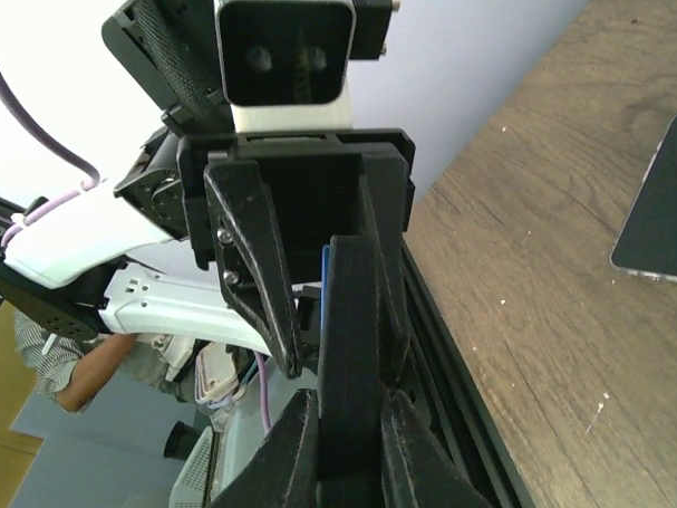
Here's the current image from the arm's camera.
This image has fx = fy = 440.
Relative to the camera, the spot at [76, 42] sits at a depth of 568 mm.
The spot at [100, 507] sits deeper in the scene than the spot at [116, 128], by 2287 mm.
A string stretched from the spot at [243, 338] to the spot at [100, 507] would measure 3328 mm.
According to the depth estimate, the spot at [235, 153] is 166 mm from the camera.
